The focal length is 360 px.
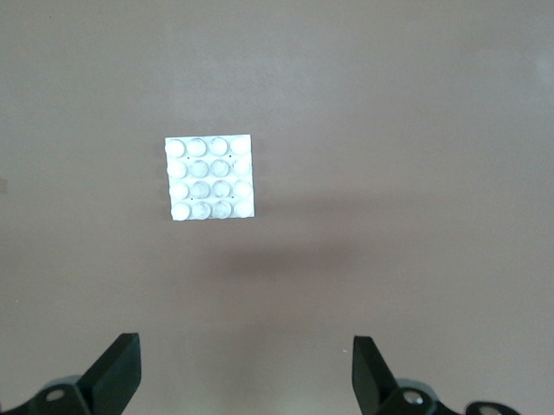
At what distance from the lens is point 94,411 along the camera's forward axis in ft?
0.37

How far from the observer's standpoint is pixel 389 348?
633 mm

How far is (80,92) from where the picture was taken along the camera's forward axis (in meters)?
0.53

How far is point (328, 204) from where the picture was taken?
0.58m

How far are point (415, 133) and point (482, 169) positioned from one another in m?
0.13

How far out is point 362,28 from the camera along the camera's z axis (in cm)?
52.8

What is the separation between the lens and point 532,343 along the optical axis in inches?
25.30

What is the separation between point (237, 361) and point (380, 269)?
294mm

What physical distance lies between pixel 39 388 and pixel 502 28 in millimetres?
952

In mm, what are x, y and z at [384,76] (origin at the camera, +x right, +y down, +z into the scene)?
(160, -196, 543)

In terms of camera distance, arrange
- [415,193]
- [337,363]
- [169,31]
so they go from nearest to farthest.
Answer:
[169,31] → [415,193] → [337,363]

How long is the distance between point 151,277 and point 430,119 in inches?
20.04

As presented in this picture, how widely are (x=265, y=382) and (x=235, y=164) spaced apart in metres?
0.39

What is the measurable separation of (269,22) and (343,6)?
0.361ft

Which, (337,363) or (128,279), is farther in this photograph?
(337,363)

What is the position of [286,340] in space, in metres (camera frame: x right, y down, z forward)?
(0.017, 0.231, 0.622)

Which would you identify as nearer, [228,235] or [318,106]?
[318,106]

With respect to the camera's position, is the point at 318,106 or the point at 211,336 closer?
the point at 318,106

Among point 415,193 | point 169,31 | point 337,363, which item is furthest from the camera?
point 337,363

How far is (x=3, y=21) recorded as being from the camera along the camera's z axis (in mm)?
507

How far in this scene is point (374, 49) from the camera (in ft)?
1.75

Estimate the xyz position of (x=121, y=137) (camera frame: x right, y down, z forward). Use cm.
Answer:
(-23.6, -10.6, 54.5)

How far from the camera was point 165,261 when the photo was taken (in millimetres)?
587
